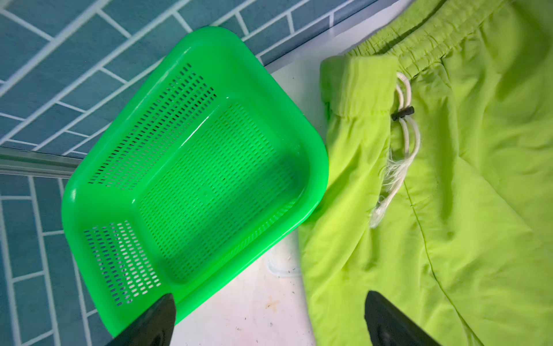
point x=376, y=143 depth: 0.244 m
farther from lens, point x=335, y=138 or point x=245, y=205: point x=245, y=205
depth of point x=106, y=12: 0.191 m
dist point x=131, y=115 to point x=489, y=75: 0.468 m
